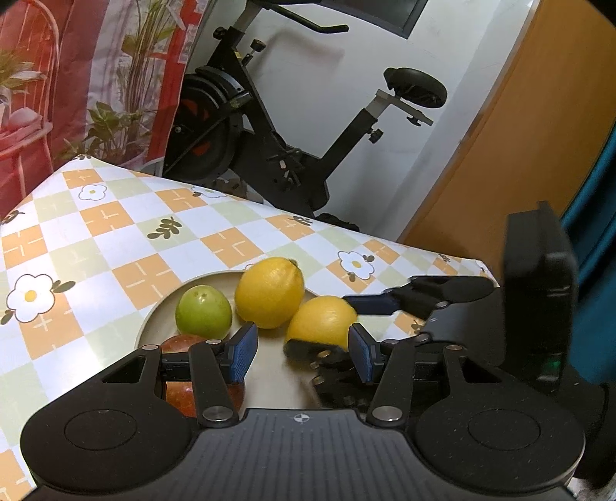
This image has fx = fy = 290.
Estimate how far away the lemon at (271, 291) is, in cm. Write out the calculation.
True size ≈ 5.1 cm
Opposite edges: (241, 276), (299, 305)
Size in the image = sqrt((299 - 241)^2 + (305 - 276)^2) = 65 px
Depth = focal length * true size / size in the image = 290 * 5.1 / 65 = 22.8 cm
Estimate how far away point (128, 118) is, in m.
0.674
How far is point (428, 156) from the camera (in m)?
1.002
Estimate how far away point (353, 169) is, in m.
1.176
